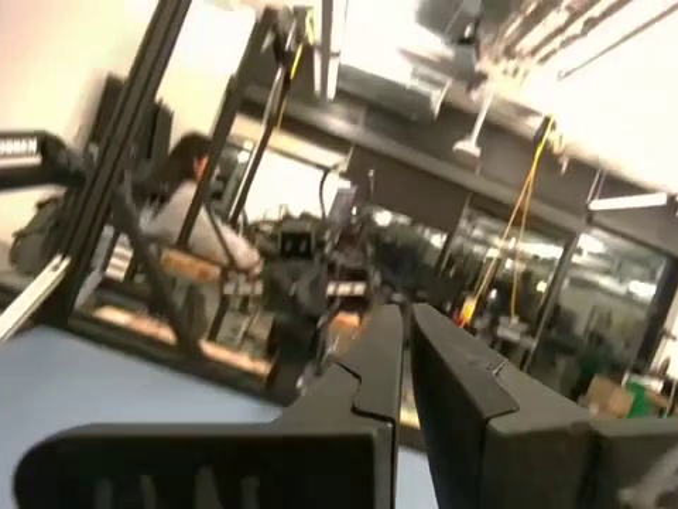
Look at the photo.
**Question:** How far is the spot at (302, 116) from the spot at (616, 267)? Answer in feet. Return JSON.
**Answer:** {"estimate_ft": 11.1}

**Question:** How far is the spot at (472, 181) from the spot at (404, 140)? Answer in feet. Return JSON.
**Answer:** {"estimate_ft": 2.4}

**Question:** How far is the spot at (424, 381) from the spot at (109, 245)? Answer in feet. Return JSON.
**Answer:** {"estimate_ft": 2.4}

**Question:** So how far away from us is the spot at (302, 116) in this picture? Answer in feet. Return JSON.
**Answer:** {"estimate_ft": 13.5}

**Question:** Given the spot at (472, 181) and the spot at (109, 245), return the one farther from the camera. Return JSON.
**Answer:** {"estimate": "spot at (472, 181)"}

